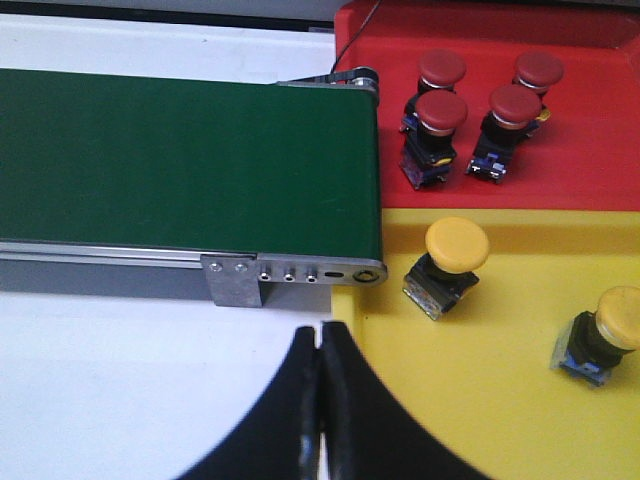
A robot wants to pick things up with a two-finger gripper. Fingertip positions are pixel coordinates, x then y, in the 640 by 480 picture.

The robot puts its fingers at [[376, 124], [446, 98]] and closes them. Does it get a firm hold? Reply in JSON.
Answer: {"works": false, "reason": "slips"}

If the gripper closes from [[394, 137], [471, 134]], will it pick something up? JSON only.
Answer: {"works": true}

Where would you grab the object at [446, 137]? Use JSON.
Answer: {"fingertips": [[394, 126], [471, 147]]}

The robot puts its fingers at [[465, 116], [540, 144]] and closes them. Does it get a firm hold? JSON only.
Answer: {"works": true}

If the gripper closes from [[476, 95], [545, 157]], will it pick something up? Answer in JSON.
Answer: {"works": true}

